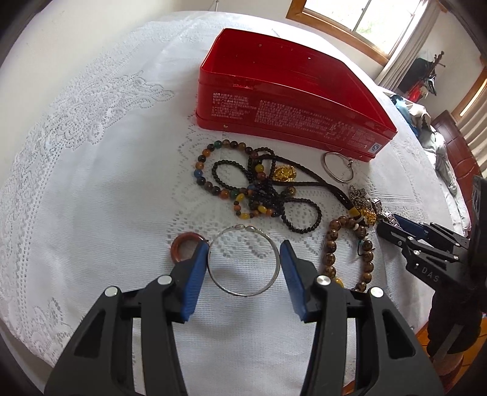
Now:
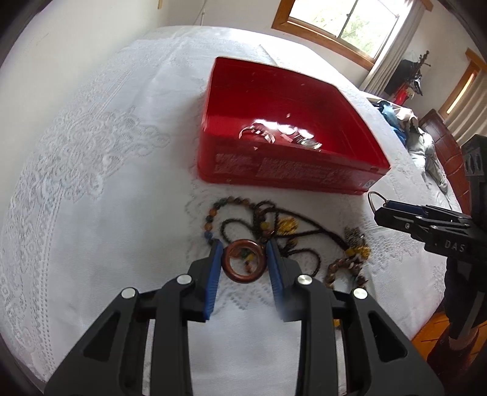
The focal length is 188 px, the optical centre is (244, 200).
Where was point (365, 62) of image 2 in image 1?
[380, 58]
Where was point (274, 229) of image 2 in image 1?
[270, 174]
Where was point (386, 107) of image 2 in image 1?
[398, 101]
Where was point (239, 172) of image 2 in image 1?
[237, 116]
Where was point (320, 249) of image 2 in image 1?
[321, 202]
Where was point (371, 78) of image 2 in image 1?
[386, 74]
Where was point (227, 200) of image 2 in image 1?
[222, 143]
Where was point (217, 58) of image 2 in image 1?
[224, 29]
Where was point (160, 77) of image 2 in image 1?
[170, 49]
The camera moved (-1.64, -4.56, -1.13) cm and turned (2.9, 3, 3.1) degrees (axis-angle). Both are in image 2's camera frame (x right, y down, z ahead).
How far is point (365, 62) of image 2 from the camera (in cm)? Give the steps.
Match in image 1: (380, 58)
Lens distortion: too large to triangulate
Estimated depth ≈ 155.3 cm
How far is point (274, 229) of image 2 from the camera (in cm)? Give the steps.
Match in image 1: (270, 174)
Lens distortion: small
Corrected for the turn = (270, 174) rotated by (-2.9, -3, -3.1) degrees = (259, 183)
Parallax in y = 183 - 229 = -46 px
Pixels from centre = 183 - 200 = -17 px
Depth = (focal length * move down - pixels from centre * move ahead) / parallax = (188 * (-4.56) - (-17) * (-1.13)) / (-46) = (-857.28 - 19.21) / (-46) = -876.49 / (-46) = 19.1 cm
